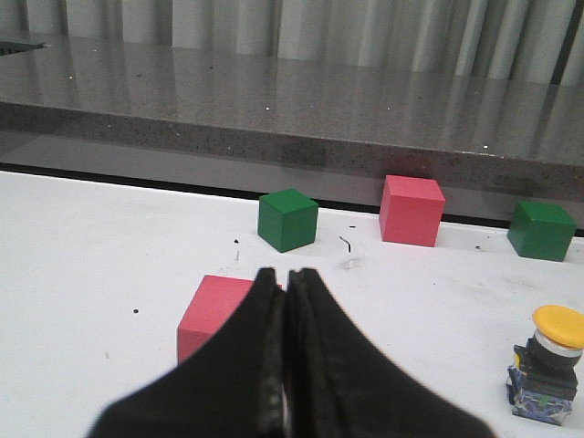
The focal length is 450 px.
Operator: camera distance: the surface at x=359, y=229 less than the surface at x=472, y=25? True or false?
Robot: True.
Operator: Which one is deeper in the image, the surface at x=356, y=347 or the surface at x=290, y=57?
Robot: Looks like the surface at x=290, y=57.
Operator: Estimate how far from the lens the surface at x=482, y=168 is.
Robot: About 54.4 centimeters from the camera.
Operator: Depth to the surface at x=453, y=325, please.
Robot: Close to 39.9 centimeters.
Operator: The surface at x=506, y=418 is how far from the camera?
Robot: 31.5 centimeters.
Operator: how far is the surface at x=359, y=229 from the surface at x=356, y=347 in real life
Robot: About 46.9 centimeters.
